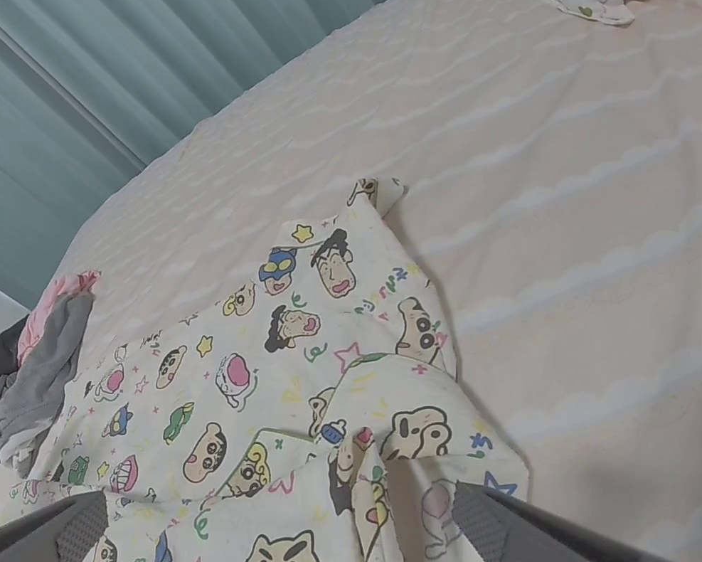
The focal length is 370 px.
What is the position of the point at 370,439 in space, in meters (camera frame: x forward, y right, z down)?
(0.185, 0.013, 0.083)

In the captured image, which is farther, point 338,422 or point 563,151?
point 563,151

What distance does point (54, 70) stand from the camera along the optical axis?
3.579 feet

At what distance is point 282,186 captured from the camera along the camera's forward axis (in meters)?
0.490

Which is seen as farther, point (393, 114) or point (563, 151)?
point (393, 114)

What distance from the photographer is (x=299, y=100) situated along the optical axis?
709mm

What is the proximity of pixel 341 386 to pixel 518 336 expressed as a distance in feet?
0.379

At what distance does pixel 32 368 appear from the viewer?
0.473 metres

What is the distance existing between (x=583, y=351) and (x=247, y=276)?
0.324 m

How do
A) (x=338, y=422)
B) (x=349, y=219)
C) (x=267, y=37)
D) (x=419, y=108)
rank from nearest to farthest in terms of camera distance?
1. (x=338, y=422)
2. (x=349, y=219)
3. (x=419, y=108)
4. (x=267, y=37)

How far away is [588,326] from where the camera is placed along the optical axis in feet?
0.658

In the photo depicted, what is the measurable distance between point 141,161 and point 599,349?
1788 mm

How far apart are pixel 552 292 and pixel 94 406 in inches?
19.76

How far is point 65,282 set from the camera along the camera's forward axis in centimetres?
68.5

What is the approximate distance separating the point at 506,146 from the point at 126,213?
1.035m

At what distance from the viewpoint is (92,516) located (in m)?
0.067

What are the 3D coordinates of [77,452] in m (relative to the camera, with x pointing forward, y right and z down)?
(0.353, -0.342, 0.219)

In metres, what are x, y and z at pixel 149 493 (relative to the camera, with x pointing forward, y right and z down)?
(0.267, -0.177, 0.194)

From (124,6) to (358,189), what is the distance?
1434 millimetres

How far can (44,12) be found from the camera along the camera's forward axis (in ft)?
3.034

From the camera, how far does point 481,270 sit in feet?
0.865

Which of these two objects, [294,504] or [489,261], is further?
[489,261]

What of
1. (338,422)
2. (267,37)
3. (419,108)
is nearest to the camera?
(338,422)
